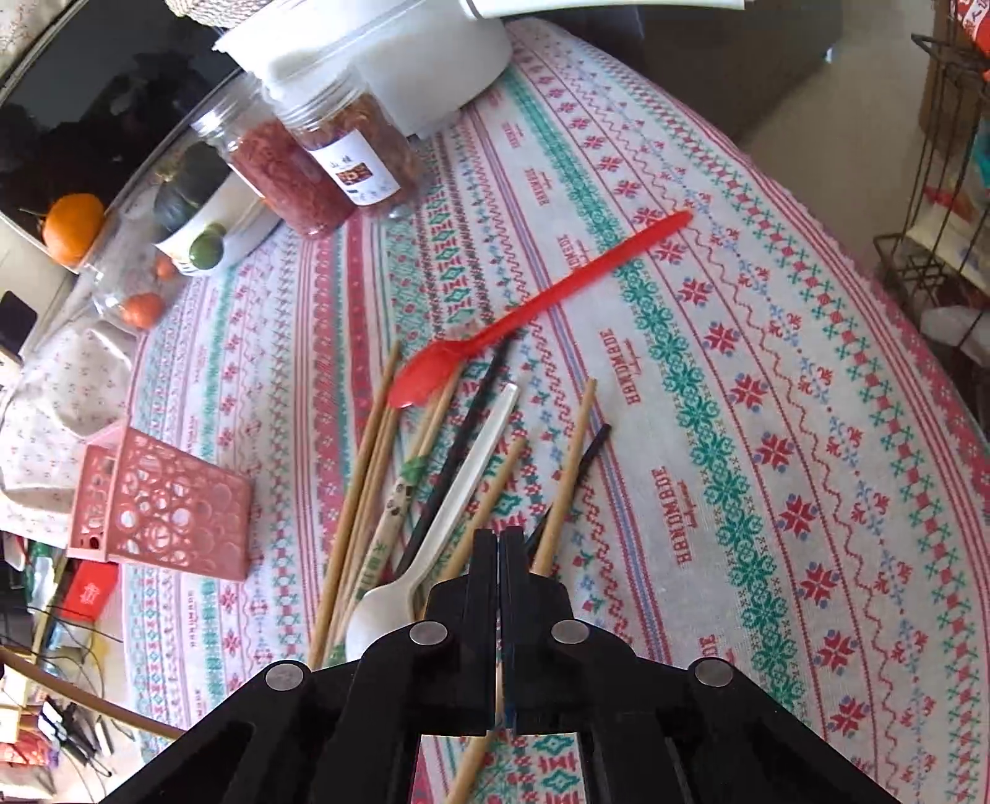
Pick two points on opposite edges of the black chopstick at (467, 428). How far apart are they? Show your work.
True size ≈ 12.8 cm
Endpoints: (403, 573), (509, 336)
Apparent size = √((509 - 403)² + (573 - 336)²) = 260 px
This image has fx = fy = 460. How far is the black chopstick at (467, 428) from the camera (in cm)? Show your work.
Distance from the camera = focal length × true size / apparent size = 460 × 12.8 / 260 = 22.6 cm
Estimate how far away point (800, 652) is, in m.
0.126
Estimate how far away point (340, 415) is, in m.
0.256
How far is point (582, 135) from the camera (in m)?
0.272
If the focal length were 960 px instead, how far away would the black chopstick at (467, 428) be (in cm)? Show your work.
Distance from the camera = focal length × true size / apparent size = 960 × 12.8 / 260 = 47.3 cm
